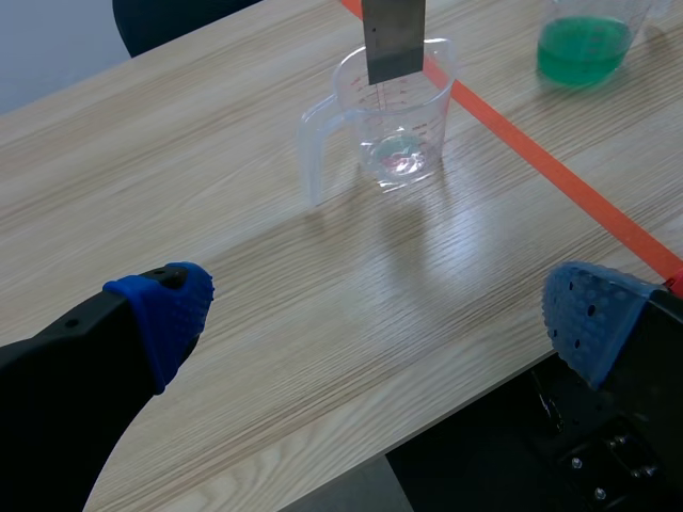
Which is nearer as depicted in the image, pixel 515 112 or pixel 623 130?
pixel 623 130

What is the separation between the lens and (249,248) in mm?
356

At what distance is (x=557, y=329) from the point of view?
0.098 metres

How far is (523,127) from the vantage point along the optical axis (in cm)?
37.3

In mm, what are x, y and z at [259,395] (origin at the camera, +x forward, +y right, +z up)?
(288, -58, -90)

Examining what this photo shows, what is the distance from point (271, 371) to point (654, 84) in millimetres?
413

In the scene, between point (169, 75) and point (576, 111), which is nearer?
point (576, 111)

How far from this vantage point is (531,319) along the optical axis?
0.281 m

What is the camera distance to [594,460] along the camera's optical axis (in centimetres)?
40.9

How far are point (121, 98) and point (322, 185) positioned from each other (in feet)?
1.057

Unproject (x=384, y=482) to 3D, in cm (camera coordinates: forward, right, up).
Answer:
(68.2, 6.6, -35.7)

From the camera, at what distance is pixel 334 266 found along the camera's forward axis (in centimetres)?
33.2

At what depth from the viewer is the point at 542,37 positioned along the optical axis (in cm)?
38.4

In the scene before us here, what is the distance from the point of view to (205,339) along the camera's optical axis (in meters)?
0.317

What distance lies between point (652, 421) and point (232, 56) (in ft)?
1.866

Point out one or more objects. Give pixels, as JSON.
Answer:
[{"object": "clear beaker", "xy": [396, 118]}]

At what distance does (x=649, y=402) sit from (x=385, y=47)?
27.5 centimetres

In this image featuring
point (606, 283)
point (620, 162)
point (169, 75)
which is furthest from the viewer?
point (169, 75)
